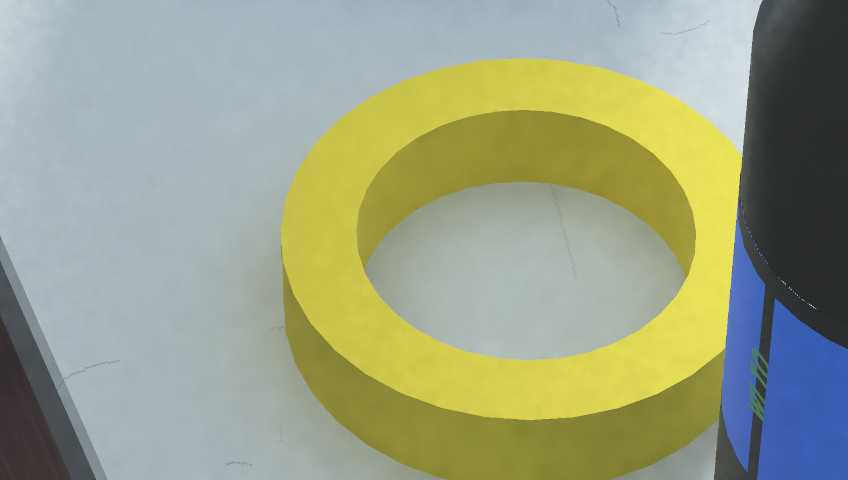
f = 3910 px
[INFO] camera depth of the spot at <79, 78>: 93.9 centimeters.
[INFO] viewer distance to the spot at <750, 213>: 69.8 centimeters.
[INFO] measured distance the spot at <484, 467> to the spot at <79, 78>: 15.9 centimeters.
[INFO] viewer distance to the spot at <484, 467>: 84.9 centimeters.
